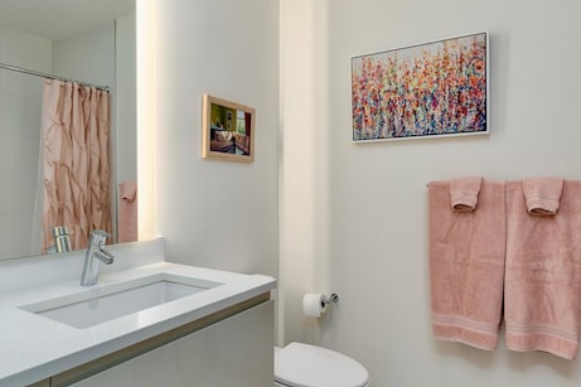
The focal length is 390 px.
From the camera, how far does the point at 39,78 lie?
1190 millimetres

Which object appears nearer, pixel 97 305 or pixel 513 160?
pixel 97 305

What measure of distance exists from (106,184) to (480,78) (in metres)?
1.58

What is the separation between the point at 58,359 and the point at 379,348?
1639 mm

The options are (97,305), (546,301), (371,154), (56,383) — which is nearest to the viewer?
(56,383)

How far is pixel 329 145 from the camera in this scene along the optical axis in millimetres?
2098

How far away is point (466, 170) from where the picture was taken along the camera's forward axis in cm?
173

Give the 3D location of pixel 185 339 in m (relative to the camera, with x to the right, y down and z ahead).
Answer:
(-0.24, 0.33, 0.89)

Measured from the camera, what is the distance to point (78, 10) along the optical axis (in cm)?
132

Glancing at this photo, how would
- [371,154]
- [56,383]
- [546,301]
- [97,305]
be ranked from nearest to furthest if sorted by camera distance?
[56,383], [97,305], [546,301], [371,154]

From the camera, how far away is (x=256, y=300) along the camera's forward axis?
1139mm

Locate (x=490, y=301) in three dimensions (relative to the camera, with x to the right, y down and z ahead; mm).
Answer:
(848, 458, 1613)

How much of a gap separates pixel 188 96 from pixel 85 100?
1.31 ft

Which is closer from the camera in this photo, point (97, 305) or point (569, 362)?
point (97, 305)

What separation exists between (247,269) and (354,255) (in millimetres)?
563

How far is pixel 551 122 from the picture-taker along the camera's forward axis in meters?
1.57

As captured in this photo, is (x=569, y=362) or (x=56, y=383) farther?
(x=569, y=362)

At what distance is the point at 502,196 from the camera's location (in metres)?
1.62

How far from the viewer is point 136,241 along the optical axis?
56.9 inches

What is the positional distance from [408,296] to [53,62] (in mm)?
1734

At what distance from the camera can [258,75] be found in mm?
2014

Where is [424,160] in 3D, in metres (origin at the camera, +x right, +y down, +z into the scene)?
(0.64, -0.16, 1.83)

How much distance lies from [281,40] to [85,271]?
1625mm
